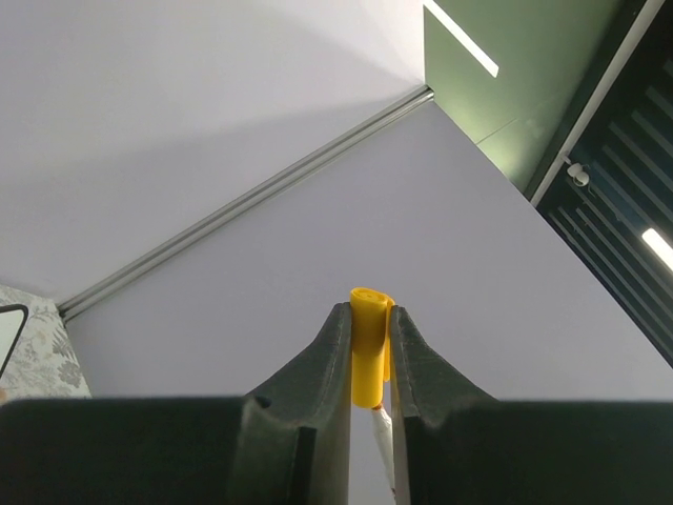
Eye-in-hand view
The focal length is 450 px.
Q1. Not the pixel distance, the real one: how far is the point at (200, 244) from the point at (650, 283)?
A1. About 260.9 cm

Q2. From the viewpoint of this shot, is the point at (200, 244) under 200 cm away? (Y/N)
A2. Y

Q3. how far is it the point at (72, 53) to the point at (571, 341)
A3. About 92.4 cm

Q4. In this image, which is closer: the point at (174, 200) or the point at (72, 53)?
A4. The point at (72, 53)

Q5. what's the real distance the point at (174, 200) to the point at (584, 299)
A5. About 84.0 cm

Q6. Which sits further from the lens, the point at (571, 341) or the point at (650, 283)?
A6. The point at (650, 283)

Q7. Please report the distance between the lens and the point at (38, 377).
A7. About 79.4 cm

